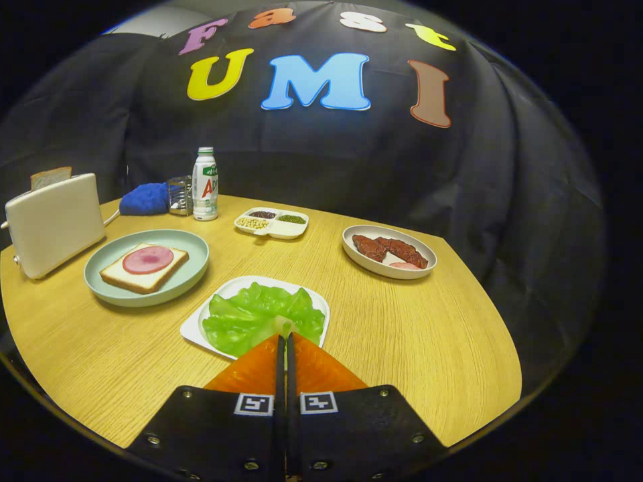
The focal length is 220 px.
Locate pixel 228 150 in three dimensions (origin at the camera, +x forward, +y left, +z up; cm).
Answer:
(67.7, 32.1, 37.9)

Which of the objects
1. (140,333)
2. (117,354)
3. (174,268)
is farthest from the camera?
(174,268)

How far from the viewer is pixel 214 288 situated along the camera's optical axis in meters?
0.270

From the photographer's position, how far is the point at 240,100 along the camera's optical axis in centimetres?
59.2

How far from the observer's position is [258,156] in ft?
2.207

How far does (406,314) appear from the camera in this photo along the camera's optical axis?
280mm

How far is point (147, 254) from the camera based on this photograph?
256mm

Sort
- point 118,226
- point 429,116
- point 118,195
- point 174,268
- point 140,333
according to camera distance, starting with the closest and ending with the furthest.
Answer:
point 140,333, point 174,268, point 118,226, point 429,116, point 118,195

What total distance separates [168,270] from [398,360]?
0.318 meters

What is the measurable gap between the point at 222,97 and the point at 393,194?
0.741 metres

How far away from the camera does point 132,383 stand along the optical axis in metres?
0.095

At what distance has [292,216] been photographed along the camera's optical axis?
1.890ft

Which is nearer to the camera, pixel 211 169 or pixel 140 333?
pixel 140 333

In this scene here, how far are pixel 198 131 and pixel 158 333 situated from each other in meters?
0.842

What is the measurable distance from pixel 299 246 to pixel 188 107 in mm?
827

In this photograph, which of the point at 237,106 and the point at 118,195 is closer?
the point at 237,106

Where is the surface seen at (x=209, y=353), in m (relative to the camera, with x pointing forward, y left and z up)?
(0.169, 0.105, -0.128)

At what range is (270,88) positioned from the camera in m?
0.560

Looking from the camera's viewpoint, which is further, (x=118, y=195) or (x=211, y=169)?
(x=118, y=195)

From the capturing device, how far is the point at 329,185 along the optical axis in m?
0.687

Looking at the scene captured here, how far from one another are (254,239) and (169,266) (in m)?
0.210

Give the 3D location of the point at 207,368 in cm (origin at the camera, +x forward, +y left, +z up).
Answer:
(14.9, 10.0, -13.6)
